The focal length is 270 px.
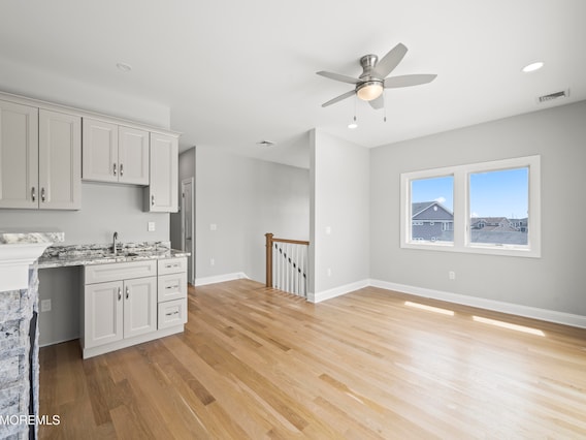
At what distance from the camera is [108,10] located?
1846 mm

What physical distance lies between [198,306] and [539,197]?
4944 mm

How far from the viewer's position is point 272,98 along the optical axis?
127 inches

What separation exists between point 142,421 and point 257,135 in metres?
4.01

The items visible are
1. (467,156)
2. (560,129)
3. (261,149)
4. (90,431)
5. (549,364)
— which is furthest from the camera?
(261,149)

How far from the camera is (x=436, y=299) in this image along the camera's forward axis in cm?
446

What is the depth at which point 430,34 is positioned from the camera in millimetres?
2125

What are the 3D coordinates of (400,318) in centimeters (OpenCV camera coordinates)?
(142, 130, 357)

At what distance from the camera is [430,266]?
455 centimetres

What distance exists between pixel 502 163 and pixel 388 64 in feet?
9.35

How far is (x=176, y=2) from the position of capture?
1796 millimetres

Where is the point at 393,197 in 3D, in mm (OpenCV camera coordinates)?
(1875, -417, 5047)

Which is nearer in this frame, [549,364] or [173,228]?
[549,364]

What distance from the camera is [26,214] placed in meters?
2.53

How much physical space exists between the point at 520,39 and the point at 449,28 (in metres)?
0.65

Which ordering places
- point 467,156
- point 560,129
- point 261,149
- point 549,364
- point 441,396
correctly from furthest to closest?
point 261,149 > point 467,156 > point 560,129 > point 549,364 > point 441,396

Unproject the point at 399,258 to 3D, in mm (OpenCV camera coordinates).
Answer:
(1949, 705, 4943)

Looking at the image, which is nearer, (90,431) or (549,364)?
(90,431)

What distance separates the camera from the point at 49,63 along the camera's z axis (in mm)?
2451

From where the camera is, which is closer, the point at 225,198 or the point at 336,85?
the point at 336,85

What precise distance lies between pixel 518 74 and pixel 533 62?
0.70 ft

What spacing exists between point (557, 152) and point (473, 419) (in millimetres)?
3524

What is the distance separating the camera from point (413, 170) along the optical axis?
15.7 feet
